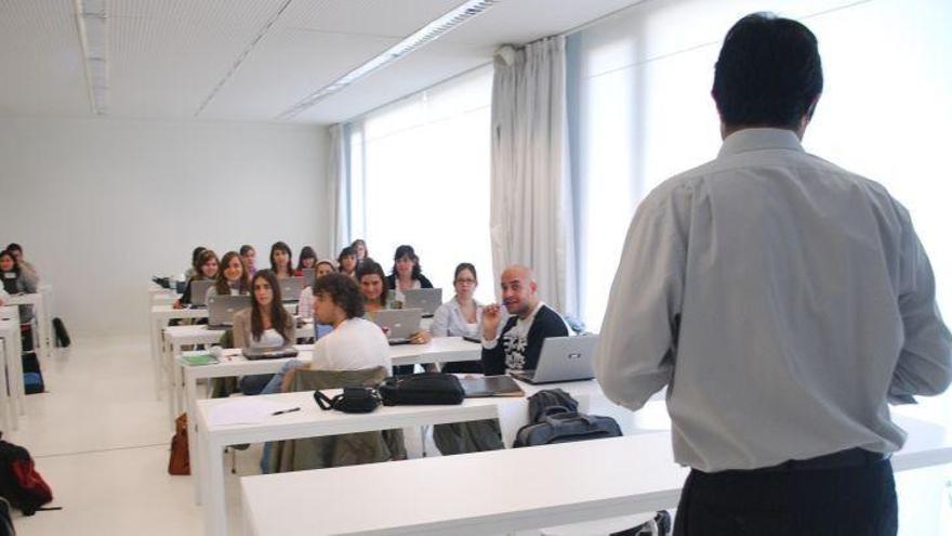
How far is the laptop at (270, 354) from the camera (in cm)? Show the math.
Opposite edges: (241, 354), (298, 353)
Real size ~ 31.7 cm
Size in the image = sqrt((298 - 241)**2 + (354 - 353)**2) = 57 px
Focal length ~ 800 px
Depth = focal length * real size / size in the image = 800 * 31.7 / 57 = 444.9 cm
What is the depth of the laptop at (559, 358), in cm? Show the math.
Opposite edges: (509, 373), (594, 365)
Real size ~ 37.0 cm
Size in the image = sqrt((594 - 509)**2 + (373 - 365)**2) = 85 px
Depth = focal length * real size / size in the image = 800 * 37.0 / 85 = 348.2 cm
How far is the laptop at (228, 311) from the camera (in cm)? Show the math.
Opposite edges: (207, 306), (249, 306)
Real size ~ 31.0 cm
Size in the image = 249 - 207 = 42 px
Depth = focal length * real size / size in the image = 800 * 31.0 / 42 = 590.5 cm
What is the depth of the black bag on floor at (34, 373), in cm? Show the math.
Opposite edges: (32, 351), (34, 394)
Real size ~ 38.4 cm
Size in the image = sqrt((34 - 32)**2 + (394 - 351)**2) = 43 px
Depth = focal length * real size / size in the image = 800 * 38.4 / 43 = 714.4 cm
